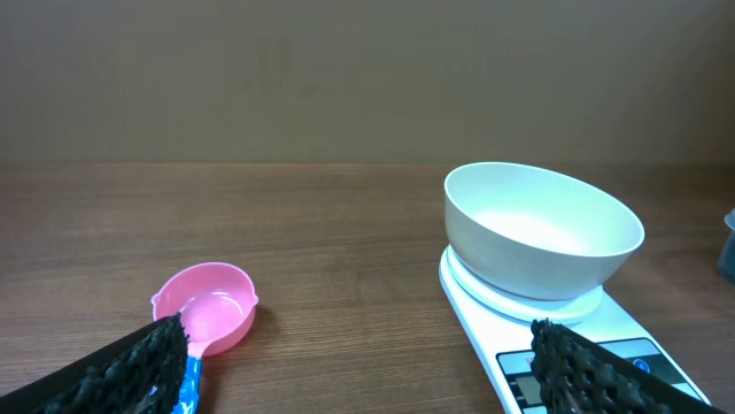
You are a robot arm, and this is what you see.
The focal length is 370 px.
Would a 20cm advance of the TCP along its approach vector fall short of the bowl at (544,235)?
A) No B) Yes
B
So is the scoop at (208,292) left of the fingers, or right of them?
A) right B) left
B
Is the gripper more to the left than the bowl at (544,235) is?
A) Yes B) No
A
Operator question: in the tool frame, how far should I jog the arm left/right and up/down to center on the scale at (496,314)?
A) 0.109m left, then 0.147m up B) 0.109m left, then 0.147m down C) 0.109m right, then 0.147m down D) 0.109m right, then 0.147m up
C
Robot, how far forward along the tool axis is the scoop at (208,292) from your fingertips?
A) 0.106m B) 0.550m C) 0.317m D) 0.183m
D
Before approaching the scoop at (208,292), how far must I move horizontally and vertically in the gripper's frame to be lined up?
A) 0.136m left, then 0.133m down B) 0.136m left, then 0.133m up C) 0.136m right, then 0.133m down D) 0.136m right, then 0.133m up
A
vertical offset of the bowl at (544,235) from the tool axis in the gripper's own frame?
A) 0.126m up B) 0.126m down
B
